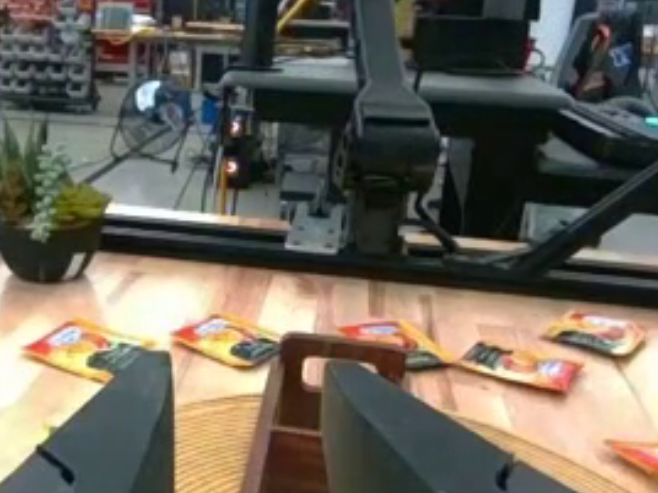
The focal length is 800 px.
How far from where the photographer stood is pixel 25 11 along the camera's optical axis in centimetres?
381.7

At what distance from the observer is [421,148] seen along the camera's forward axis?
2.267 feet

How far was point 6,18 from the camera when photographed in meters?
3.823

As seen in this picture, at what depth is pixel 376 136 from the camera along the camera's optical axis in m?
0.682

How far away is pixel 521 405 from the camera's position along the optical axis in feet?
1.994

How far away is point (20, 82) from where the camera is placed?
3.895 metres

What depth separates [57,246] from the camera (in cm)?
71.1

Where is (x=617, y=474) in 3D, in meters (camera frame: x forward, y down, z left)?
(0.540, 0.145, -0.178)

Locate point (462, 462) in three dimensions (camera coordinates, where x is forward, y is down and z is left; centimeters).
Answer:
(7.8, 2.0, -1.2)

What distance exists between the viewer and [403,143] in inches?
27.03

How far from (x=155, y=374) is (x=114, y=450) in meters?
0.021

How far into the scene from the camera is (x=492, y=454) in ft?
0.261

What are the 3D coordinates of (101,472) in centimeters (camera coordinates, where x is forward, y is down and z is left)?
(6.9, 2.0, 2.0)
